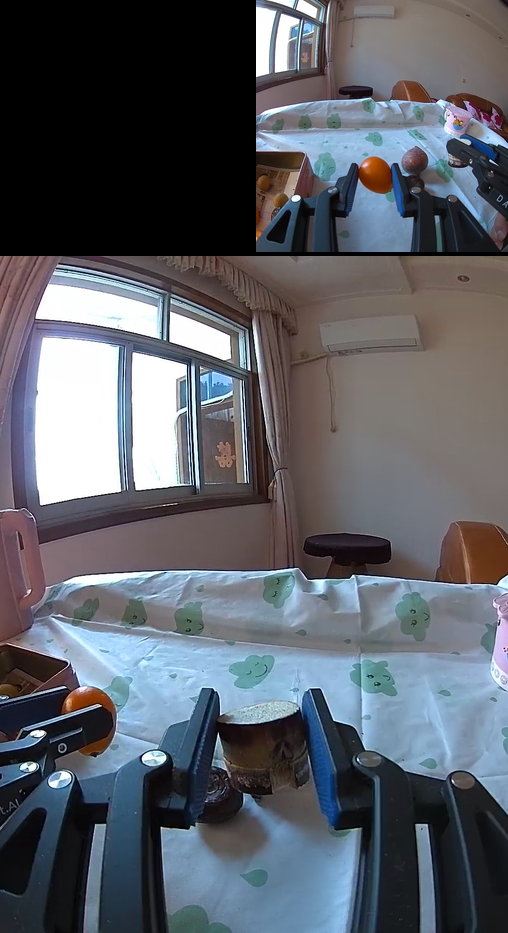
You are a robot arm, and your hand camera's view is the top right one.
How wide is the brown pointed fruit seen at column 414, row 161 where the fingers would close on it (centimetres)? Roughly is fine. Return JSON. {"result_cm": 5}
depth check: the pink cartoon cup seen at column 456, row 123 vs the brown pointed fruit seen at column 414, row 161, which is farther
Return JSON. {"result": "pink cartoon cup"}
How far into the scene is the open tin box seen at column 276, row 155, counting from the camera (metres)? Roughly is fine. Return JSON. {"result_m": 0.17}
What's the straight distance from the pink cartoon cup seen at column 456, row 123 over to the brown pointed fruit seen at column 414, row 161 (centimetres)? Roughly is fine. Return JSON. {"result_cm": 26}
